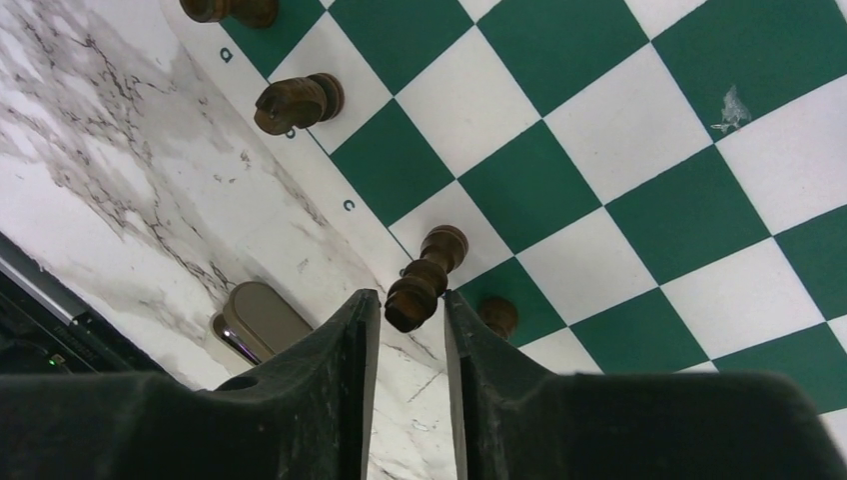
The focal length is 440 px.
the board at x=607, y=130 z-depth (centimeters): 13.9
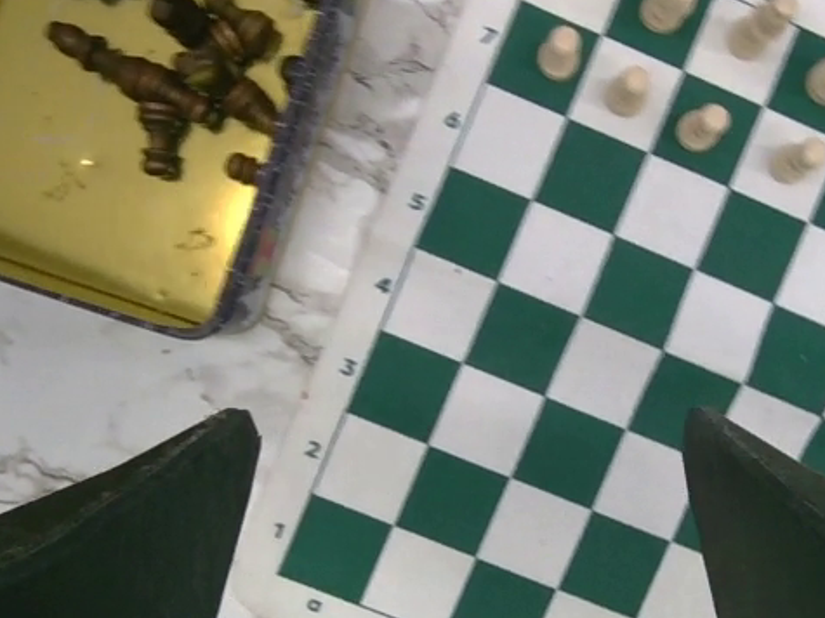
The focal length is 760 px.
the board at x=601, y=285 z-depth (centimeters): 31.3
